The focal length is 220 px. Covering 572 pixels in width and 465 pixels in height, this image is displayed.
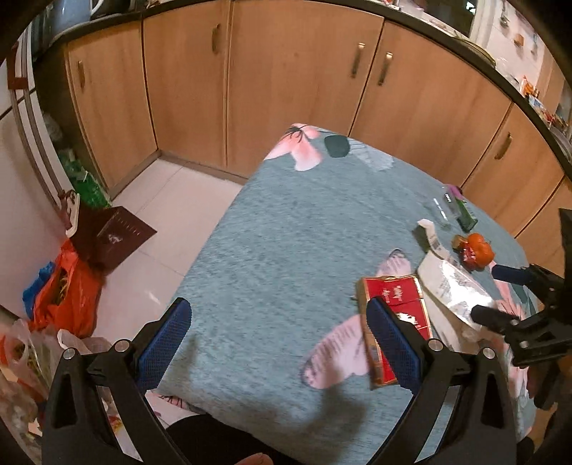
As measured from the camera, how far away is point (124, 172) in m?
0.79

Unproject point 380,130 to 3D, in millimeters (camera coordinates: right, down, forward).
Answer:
(293, -321, 538)

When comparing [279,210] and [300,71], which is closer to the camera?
[279,210]

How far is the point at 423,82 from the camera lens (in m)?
0.37

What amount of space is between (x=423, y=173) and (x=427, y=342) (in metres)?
0.39

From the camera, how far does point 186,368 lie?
13.2 cm

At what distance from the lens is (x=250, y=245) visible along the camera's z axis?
20.3cm

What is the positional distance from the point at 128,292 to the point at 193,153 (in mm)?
643

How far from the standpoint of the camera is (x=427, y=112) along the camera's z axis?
43.0 centimetres

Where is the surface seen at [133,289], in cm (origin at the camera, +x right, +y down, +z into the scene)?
(-49.1, 16.7, 60.1)

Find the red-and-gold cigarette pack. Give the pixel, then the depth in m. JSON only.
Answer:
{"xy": [402, 294], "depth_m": 0.176}

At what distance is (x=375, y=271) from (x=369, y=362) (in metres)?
0.09

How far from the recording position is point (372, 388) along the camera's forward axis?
5.42 inches

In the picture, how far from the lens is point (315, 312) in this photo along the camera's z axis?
0.17 m

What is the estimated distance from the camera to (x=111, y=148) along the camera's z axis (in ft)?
2.14

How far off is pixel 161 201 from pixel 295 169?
30.12 inches

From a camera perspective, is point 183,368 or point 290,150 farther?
point 290,150

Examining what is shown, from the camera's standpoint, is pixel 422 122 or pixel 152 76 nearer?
pixel 422 122
